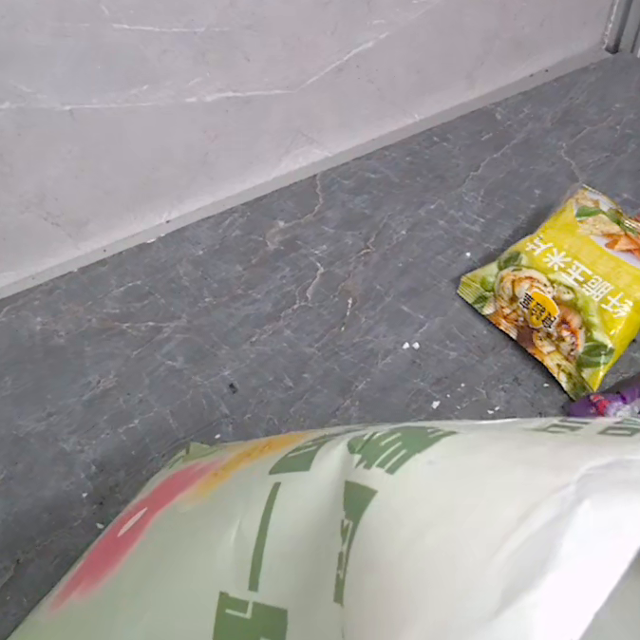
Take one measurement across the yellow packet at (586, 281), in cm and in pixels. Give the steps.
True size ≈ 10.2 cm
Edges: (538, 229), (635, 335)
Size in the image = √((635 − 538)² + (335 − 229)²) = 144 px
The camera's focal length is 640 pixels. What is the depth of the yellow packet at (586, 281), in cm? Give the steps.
Distance = focal length × true size / size in the image = 640 × 10.2 / 144 = 45.3 cm
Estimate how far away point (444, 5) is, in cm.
60.6
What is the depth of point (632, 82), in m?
0.70
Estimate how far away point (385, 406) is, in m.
0.44
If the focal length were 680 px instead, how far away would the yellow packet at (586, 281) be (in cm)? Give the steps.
Distance = focal length × true size / size in the image = 680 × 10.2 / 144 = 48.2 cm
